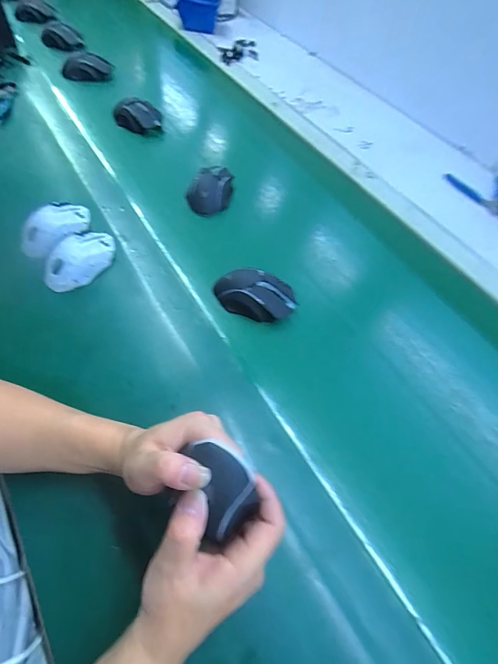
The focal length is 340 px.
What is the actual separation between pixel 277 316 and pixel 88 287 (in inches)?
10.80

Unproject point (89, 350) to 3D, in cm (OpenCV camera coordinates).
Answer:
(-21.1, 2.7, 41.2)

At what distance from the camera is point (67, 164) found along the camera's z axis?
2.123ft

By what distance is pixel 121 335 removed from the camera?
1.427 feet

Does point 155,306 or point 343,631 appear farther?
point 155,306

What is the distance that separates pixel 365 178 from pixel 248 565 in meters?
0.708

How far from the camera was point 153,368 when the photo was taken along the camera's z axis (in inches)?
16.31

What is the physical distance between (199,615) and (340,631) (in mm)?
163

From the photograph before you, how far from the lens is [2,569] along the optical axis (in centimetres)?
30.1

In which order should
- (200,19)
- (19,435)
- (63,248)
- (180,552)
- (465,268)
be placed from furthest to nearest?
(200,19), (465,268), (63,248), (19,435), (180,552)

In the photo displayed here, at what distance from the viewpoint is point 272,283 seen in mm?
489

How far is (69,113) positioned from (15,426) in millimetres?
743

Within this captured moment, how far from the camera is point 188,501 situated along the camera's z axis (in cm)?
21.8

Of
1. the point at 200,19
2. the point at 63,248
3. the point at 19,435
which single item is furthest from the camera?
the point at 200,19

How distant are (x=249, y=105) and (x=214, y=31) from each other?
0.434 m

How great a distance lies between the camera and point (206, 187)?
589 mm

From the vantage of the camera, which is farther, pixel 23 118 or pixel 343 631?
pixel 23 118

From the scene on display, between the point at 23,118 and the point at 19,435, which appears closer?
the point at 19,435

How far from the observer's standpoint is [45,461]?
286mm

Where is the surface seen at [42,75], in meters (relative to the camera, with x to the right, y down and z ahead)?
(-0.481, -0.571, 0.795)

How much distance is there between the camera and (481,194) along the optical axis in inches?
29.36

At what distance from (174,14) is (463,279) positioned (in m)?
1.095

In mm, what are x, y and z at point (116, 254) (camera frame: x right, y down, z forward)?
(-206, -112, 507)
